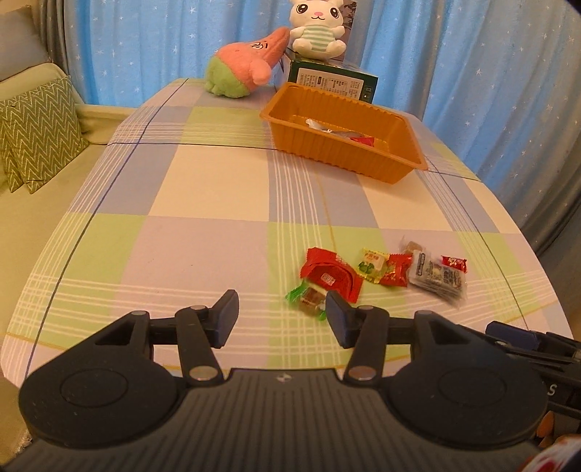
How far off is the checked tabletop at <203, 203> from whoever took this picture? Give it in centimeters. Leave out the unit. -> 32.5
How far off is the green printed box at <332, 82> from whoever took this picture? Give it in centimeters. Leave out the unit. -> 52.8
How far off is point <406, 27> from whoever took this picture? Give it in centimeters. Leave out the unit. -> 65.5
How far off is point <195, 24> from whoever took this picture? Give it in centimeters. Leave out the unit. -> 72.5
How far off is point <128, 424> from whoever took this picture? Give it in centimeters. Leave out the unit. -> 3.7
How far off is point <162, 302> from whoever took this picture? Give it in centimeters. Leave out the unit. -> 22.4
Which one's nearer, point <380, 9> or point <234, 14>? -> point <380, 9>
